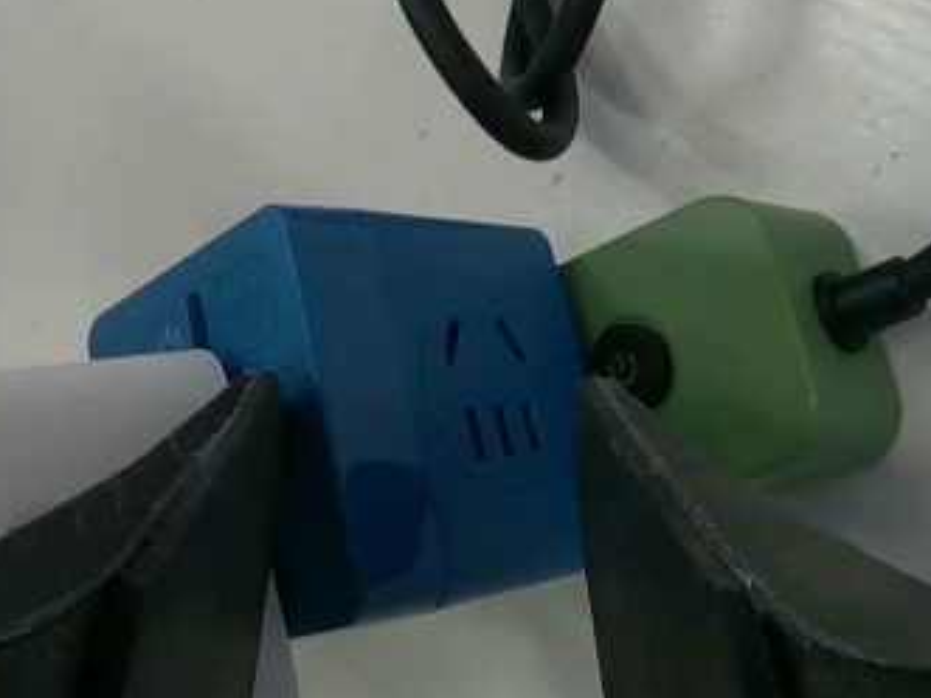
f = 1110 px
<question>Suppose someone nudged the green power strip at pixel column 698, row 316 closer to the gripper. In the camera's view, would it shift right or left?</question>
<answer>left</answer>
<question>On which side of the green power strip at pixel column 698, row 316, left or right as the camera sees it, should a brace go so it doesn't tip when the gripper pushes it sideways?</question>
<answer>right</answer>
